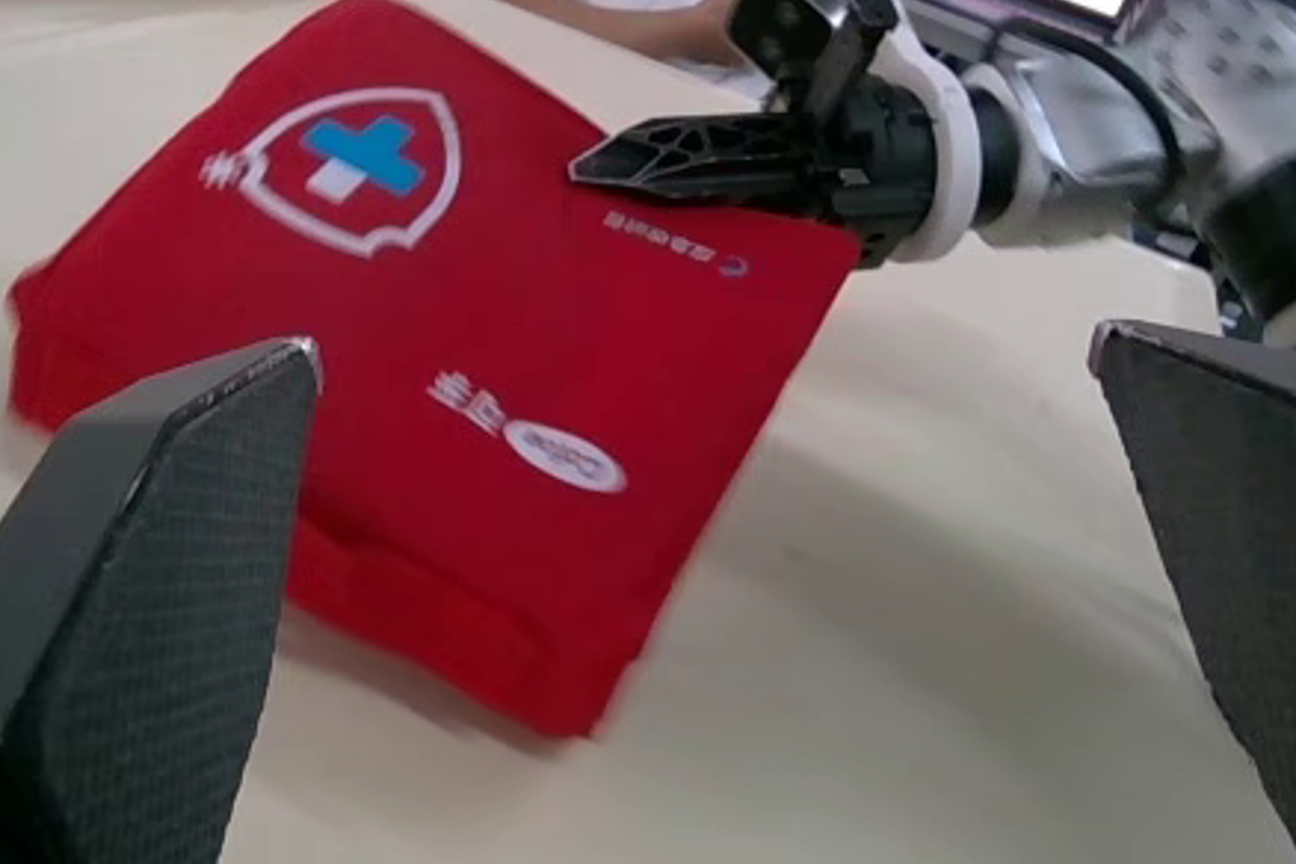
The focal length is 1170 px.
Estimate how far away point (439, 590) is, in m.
0.252
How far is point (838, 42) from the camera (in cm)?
33.8
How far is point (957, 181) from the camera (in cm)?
34.3
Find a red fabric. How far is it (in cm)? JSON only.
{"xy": [471, 537], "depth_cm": 25.6}
